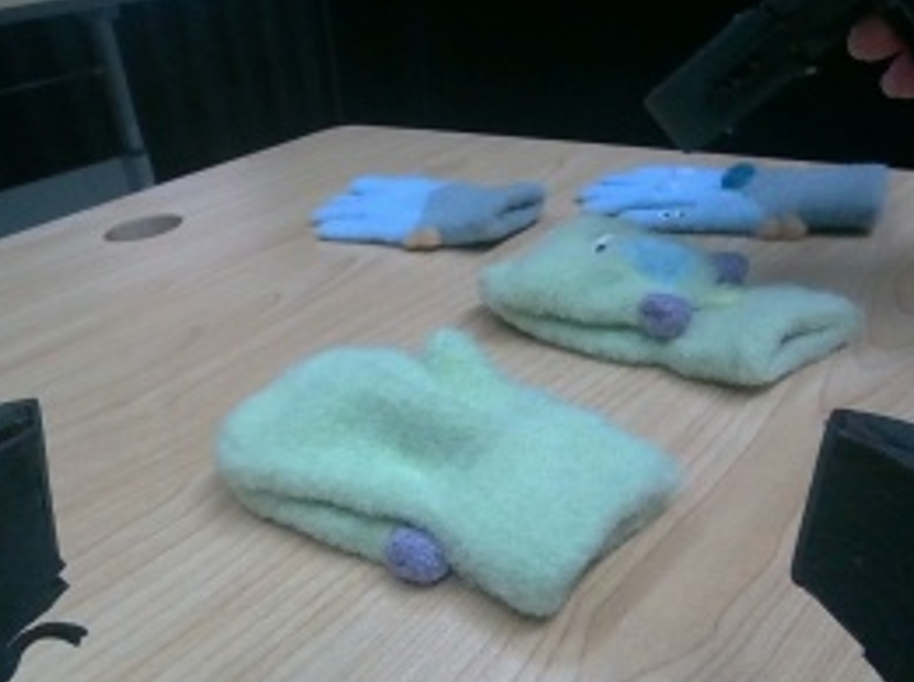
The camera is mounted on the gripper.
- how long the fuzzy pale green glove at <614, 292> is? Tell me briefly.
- I'd say 108 millimetres.
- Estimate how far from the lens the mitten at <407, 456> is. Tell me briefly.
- It's roughly 196 millimetres from the lens.
